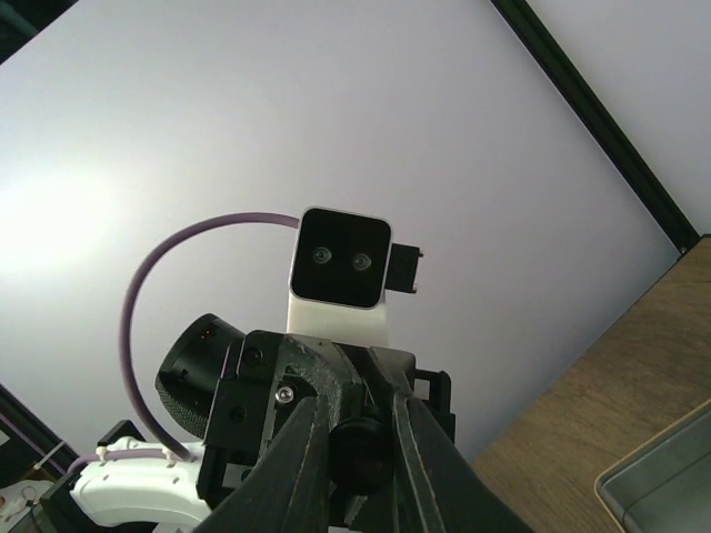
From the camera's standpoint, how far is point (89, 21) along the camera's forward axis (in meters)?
0.627

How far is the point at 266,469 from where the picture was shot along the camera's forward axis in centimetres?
6.2

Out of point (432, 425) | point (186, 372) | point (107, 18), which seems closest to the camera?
point (432, 425)

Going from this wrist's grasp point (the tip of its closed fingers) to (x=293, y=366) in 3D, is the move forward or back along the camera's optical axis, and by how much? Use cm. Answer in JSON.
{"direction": "forward", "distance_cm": 6.3}

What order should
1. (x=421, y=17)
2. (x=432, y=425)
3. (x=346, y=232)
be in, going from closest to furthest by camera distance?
(x=432, y=425)
(x=346, y=232)
(x=421, y=17)

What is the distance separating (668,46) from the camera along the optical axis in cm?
57.5

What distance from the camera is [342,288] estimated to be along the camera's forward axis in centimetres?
19.8

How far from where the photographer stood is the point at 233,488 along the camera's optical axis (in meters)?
0.171

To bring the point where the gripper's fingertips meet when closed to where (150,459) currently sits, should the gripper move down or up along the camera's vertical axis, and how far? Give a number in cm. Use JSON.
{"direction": "down", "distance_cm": 12.8}

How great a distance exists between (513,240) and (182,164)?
1.829ft

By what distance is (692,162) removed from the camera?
2.189 feet

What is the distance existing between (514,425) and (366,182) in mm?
454

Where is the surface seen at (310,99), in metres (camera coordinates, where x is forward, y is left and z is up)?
(0.680, 0.067, 0.263)

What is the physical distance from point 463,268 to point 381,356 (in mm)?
612

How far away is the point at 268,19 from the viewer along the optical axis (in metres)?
0.662

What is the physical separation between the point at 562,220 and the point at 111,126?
75.1 centimetres

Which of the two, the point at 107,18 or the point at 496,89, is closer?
the point at 107,18

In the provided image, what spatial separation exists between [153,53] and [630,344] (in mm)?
838

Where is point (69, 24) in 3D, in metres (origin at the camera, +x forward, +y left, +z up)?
(0.623, 0.413, 0.351)

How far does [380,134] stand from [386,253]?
54.5 centimetres

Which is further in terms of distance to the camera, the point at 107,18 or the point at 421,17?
the point at 421,17

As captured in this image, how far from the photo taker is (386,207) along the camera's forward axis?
712 millimetres

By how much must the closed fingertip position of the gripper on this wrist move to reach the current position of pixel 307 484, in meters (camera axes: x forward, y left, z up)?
(-0.033, 0.008, 0.003)

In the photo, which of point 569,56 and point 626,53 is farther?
point 569,56

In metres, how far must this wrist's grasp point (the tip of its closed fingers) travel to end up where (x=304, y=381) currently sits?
0.063

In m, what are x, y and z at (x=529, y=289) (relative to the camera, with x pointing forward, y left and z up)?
(0.760, -0.310, -0.040)

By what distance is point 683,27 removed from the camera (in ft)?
1.786
